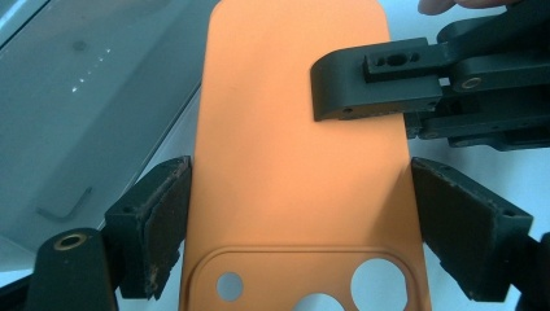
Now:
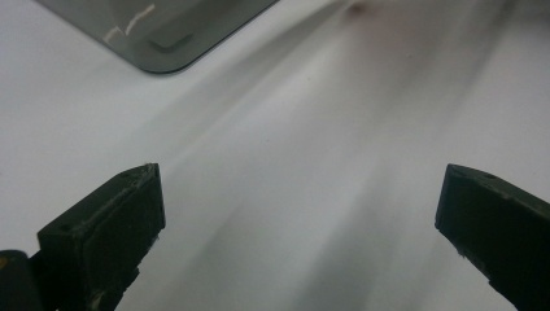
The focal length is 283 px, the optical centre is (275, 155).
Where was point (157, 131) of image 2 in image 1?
out of view
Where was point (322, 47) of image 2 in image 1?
hidden
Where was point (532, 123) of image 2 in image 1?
hidden
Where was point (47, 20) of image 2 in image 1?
out of view
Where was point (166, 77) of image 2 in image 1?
hidden
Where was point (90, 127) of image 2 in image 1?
out of view
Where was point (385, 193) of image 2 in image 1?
out of view
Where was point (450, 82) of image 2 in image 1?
hidden
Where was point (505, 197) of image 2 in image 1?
on the gripper
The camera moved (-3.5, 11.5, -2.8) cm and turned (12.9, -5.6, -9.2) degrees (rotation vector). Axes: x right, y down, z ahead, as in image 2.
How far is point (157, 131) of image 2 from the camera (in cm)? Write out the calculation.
In image 1: out of view, so can't triangulate
Depth by eye ≈ 14.8 cm
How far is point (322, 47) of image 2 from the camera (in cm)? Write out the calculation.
In image 1: hidden, so can't triangulate
Depth by eye ≈ 18.6 cm
